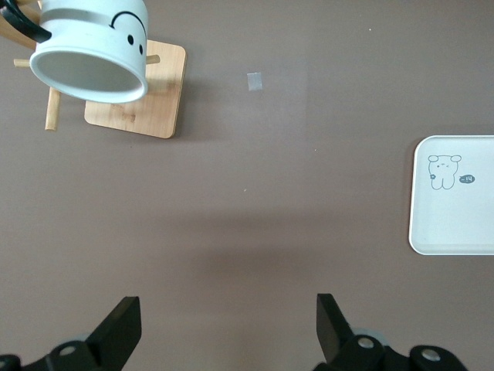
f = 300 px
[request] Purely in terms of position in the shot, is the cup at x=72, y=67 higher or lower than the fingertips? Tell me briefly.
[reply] The cup at x=72, y=67 is higher in the shot.
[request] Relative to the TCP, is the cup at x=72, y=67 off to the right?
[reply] No.
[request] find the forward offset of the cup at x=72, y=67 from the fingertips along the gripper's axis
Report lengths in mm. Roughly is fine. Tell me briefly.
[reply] 135 mm forward.
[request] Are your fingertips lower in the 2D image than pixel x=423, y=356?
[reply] No.
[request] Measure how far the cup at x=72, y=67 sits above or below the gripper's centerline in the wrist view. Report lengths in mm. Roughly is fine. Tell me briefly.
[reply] Should be 167 mm up.
